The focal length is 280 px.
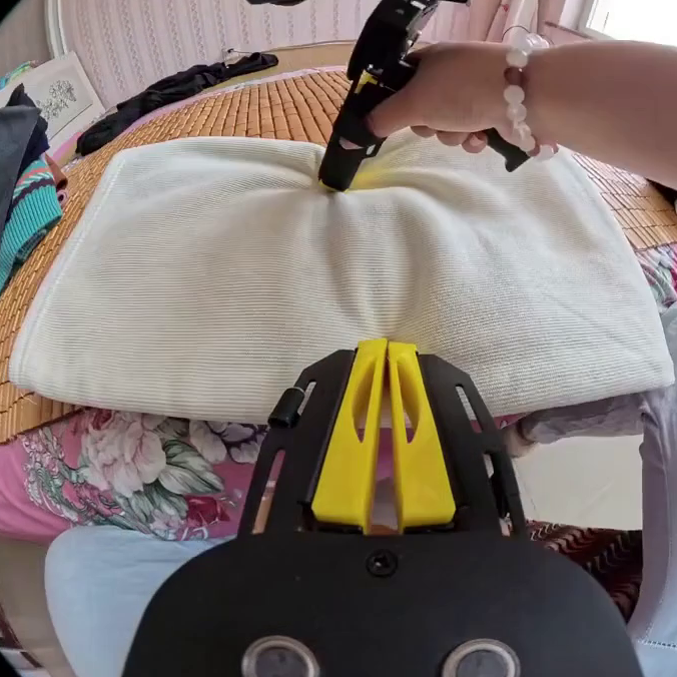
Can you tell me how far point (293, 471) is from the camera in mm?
72

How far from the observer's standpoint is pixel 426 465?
0.226 ft

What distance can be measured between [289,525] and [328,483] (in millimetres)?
15

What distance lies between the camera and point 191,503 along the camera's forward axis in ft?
0.675

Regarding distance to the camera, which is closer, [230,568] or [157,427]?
[230,568]

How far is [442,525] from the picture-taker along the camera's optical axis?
5.6 cm

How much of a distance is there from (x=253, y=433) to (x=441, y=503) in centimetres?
18.4

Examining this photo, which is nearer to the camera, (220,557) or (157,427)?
(220,557)

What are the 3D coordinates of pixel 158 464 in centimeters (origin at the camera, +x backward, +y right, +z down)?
(-20.7, -15.9, 10.4)

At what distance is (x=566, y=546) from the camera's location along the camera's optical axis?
0.889 feet

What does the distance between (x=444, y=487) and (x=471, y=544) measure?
1.9cm

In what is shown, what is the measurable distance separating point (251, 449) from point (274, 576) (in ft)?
0.590

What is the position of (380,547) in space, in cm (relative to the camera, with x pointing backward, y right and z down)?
(-4.8, 0.7, 4.3)

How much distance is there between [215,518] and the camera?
208mm

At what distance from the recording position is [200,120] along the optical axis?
0.546 metres

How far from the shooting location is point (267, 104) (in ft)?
1.799

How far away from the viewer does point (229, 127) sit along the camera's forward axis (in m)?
0.489

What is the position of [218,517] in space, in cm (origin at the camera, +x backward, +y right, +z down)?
(-20.9, -11.1, 15.2)

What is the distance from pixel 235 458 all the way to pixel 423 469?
18.7 centimetres

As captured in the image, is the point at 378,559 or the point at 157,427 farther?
the point at 157,427
